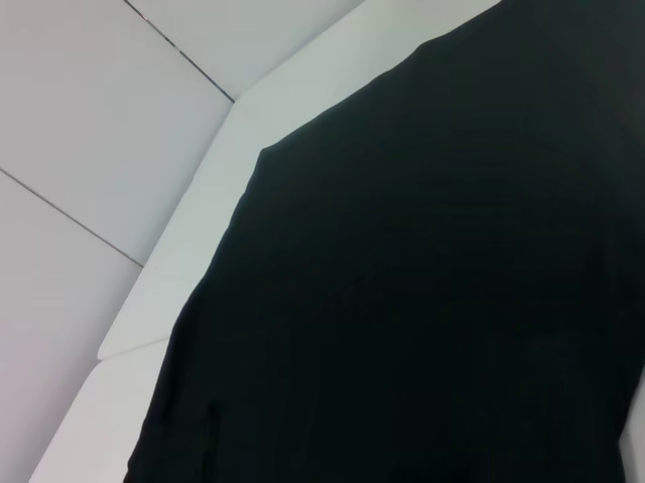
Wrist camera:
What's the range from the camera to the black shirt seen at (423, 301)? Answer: 0.418 m from the camera.
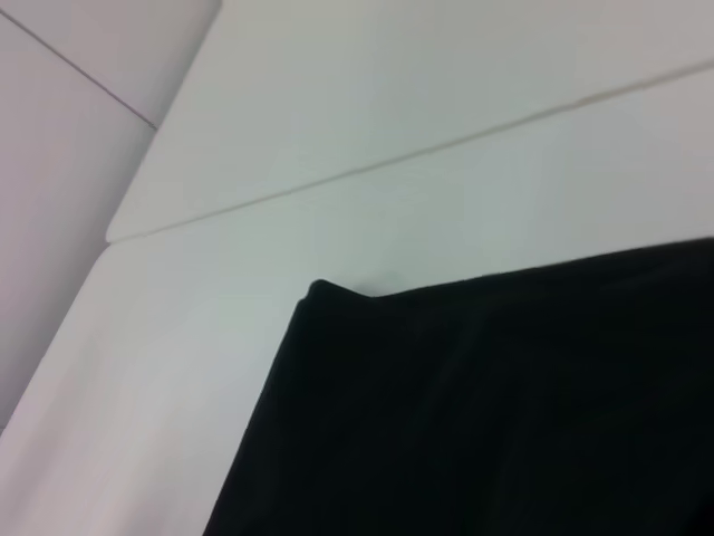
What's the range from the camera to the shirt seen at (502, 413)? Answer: 0.282 m from the camera.
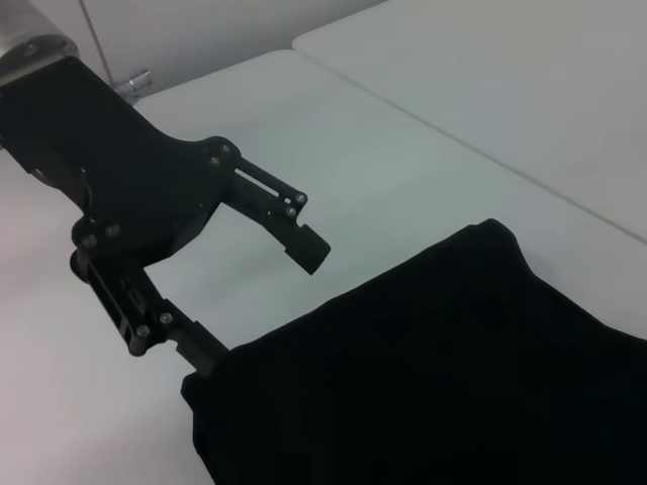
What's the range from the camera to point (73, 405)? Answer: 0.383 m from the camera.
